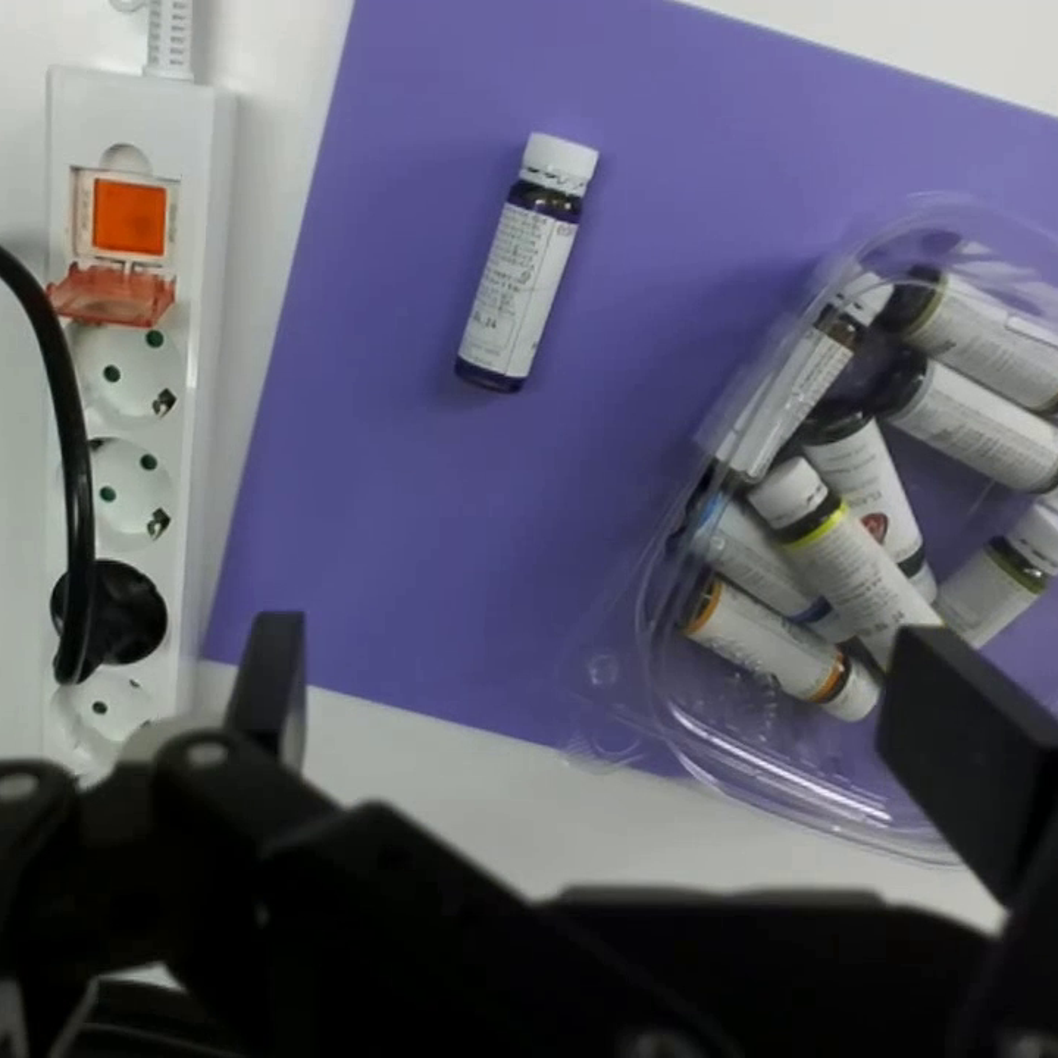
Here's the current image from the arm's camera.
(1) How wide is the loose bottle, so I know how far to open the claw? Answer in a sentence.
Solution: The span of the loose bottle from edge to edge is 2.4 centimeters.
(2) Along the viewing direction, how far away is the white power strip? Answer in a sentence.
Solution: The white power strip is at a depth of 34.8 centimeters.
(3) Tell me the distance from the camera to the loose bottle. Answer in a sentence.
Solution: The camera sees the loose bottle at a depth of 33.4 centimeters.
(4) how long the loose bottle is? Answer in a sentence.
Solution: The estimated length of the loose bottle is 7.7 centimeters.
